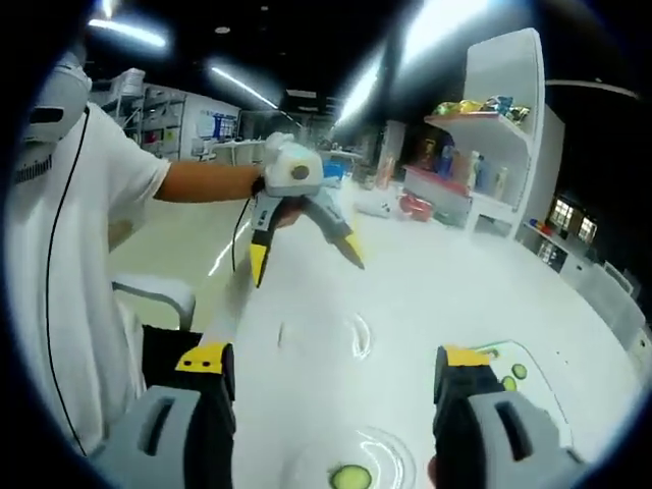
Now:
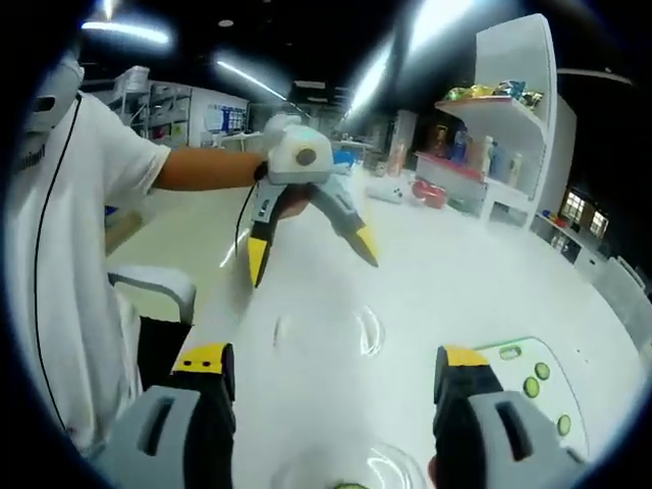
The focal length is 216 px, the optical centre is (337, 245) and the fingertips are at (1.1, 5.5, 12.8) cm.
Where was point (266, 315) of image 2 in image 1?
[265, 317]
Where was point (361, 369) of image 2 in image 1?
[353, 370]
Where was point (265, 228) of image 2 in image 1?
[264, 236]
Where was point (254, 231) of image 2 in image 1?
[254, 239]
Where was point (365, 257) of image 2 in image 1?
[353, 260]
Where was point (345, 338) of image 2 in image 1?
[338, 341]
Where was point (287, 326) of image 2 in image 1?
[288, 329]
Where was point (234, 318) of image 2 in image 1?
[231, 321]
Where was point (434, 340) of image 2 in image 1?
[423, 344]
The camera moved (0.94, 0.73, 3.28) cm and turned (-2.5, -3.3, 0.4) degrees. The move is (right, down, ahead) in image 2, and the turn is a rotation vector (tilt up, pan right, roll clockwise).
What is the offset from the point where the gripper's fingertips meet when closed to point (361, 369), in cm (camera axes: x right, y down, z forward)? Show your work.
Same point in image 1: (353, 370)
Lens distortion: too large to triangulate
Estimated depth ~ 17.6 cm
Right of the camera ~ 2.2 cm
Down from the camera ~ 11.6 cm
From the fingertips = (right, down, depth) - fingertips = (2.2, 11.6, 17.6) - (1.1, 5.5, 12.8) = (1.1, 6.1, 4.8) cm
Between the fingers? no
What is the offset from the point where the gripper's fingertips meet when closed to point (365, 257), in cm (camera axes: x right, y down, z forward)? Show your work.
Same point in image 1: (353, 260)
Lens distortion: small
With the camera's turn undone = (353, 260) rotated by (2.5, 3.3, -0.4) degrees = (366, 250)
Disparity in y = 250 - 257 = -7 px, too small to triangulate
Estimated depth ~ 24.7 cm
Right of the camera = (x - centre x) * depth / focal length = (365 - 337) * 24.7 / 216 = 3.2 cm
Down from the camera = (y - centre y) * depth / focal length = (257 - 245) * 24.7 / 216 = 1.4 cm
From the fingertips = (right, down, depth) - fingertips = (3.2, 1.4, 24.7) - (1.1, 5.5, 12.8) = (2.1, -4.1, 11.9) cm
Between the fingers? no
